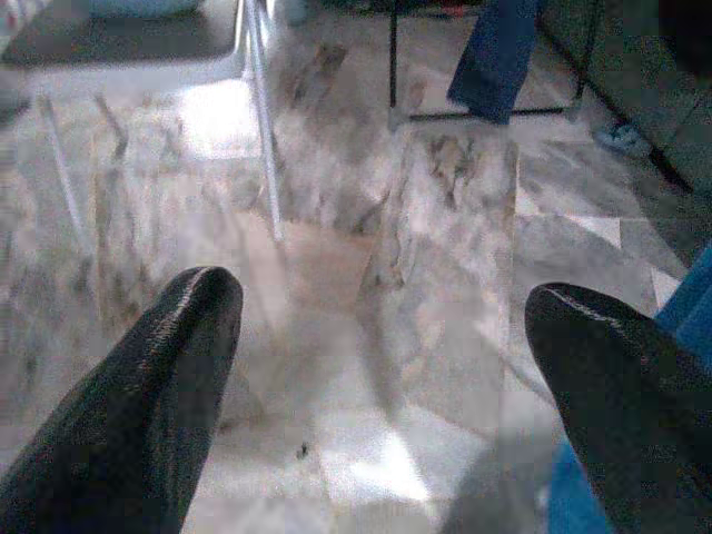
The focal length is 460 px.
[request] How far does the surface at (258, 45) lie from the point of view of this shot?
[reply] The surface at (258, 45) has a depth from the camera of 33.1 in.
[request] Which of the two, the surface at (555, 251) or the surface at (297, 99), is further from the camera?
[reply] Between the surface at (555, 251) and the surface at (297, 99), the one lying at greater depth is the surface at (297, 99).
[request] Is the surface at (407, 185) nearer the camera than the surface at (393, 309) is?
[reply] No.
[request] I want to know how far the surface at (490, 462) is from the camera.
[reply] Along the camera's viewing axis, the surface at (490, 462) is 29.3 in out.
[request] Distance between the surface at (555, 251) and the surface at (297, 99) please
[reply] Taking depth into account, the surface at (555, 251) and the surface at (297, 99) are 33.8 in apart.
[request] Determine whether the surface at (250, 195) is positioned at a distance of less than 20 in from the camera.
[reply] No.
